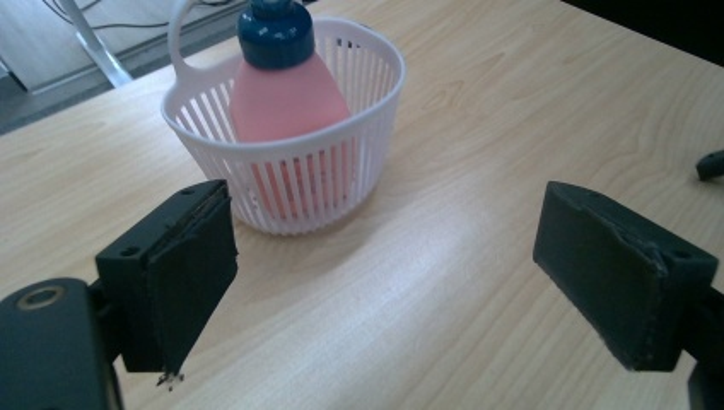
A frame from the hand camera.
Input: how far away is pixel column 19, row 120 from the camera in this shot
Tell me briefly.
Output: Estimated at 119.3 cm.
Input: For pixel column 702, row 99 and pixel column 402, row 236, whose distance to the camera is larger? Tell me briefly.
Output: That would be pixel column 702, row 99.
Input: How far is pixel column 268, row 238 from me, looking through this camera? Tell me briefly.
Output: The camera is 26.1 cm from pixel column 268, row 238.
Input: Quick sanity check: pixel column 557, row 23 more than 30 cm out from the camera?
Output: yes
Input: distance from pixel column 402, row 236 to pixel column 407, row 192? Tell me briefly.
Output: Just about 4.0 cm.
